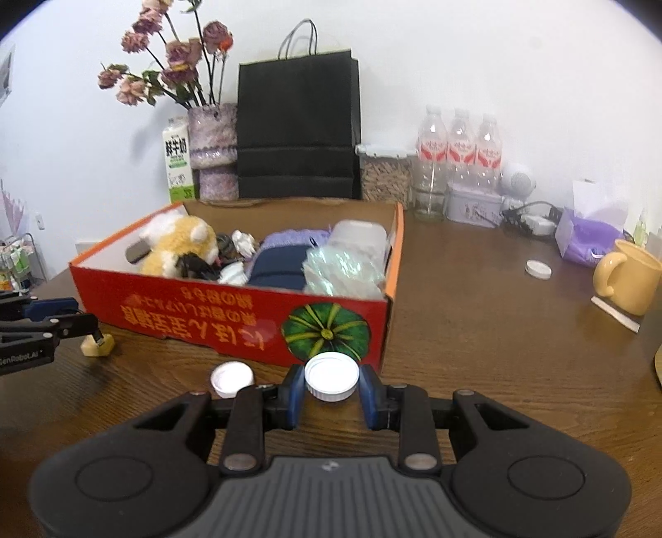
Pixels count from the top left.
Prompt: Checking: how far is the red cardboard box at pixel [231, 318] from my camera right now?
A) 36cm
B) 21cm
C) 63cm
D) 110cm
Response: B) 21cm

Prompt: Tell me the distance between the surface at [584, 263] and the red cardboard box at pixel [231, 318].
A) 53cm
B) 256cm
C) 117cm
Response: A) 53cm

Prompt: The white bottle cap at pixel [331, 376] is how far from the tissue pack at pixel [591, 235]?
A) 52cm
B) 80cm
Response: A) 52cm

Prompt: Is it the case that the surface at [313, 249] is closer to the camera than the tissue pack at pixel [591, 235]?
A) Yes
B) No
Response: A) Yes

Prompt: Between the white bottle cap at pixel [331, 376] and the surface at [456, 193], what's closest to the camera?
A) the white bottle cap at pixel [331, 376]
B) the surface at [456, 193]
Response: A) the white bottle cap at pixel [331, 376]

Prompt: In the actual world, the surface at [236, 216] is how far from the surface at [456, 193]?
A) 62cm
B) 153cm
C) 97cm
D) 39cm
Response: D) 39cm

